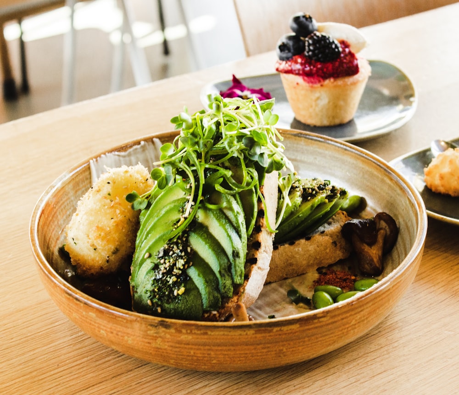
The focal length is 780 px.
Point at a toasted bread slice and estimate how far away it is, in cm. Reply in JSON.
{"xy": [310, 251], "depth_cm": 45.4}
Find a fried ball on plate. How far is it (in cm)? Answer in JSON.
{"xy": [106, 222], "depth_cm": 44.1}
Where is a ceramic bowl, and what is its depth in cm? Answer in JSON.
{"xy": [261, 331], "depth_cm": 35.8}
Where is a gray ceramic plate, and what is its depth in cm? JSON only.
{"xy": [369, 113], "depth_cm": 65.6}
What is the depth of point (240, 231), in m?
0.395
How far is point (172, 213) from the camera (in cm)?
40.8
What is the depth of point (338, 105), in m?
0.634
